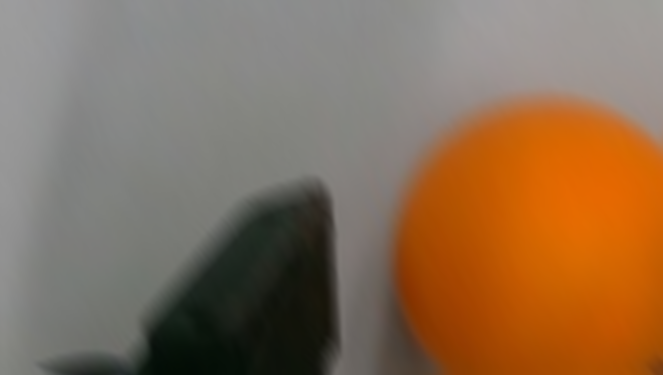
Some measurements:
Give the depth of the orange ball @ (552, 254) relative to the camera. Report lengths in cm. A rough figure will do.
8 cm, roughly.
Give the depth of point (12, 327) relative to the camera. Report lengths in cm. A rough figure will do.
It's 15 cm away.
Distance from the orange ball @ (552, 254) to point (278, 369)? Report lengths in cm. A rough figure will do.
Looks like 3 cm.
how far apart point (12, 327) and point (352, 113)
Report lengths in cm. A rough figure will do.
Roughly 7 cm.
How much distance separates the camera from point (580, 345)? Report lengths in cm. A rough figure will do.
Close to 8 cm.
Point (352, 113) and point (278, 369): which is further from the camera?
Point (352, 113) is the farther one.
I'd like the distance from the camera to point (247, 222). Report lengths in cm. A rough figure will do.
Roughly 9 cm from the viewpoint.
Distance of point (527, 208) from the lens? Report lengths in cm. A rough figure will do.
I'd say 8 cm.
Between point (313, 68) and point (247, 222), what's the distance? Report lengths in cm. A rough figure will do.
About 5 cm.
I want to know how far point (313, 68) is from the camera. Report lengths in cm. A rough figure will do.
About 14 cm.
